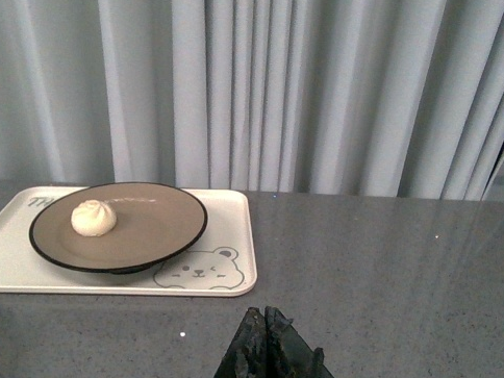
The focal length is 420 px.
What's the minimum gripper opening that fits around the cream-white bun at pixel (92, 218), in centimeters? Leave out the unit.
5.7
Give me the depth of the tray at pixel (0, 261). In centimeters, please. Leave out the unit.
53.3
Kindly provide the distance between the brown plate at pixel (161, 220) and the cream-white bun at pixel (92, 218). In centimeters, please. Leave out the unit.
9.9
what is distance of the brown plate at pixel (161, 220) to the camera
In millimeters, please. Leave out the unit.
590
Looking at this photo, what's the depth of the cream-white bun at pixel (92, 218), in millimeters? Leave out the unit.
536
